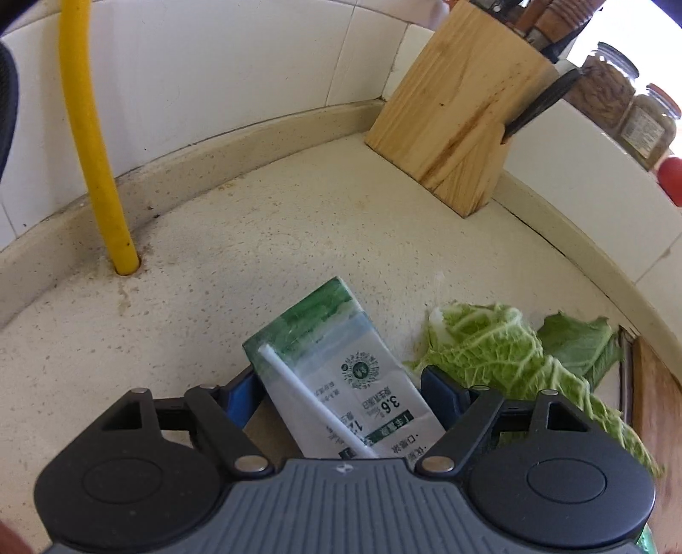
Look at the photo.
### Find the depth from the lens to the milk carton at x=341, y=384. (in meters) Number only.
0.123

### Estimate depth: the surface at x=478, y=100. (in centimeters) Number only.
24.0

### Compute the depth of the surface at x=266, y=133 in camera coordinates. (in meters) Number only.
0.259

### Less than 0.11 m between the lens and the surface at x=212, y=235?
No.

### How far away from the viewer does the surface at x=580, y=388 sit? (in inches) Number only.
4.4

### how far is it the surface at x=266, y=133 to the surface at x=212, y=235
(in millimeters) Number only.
117

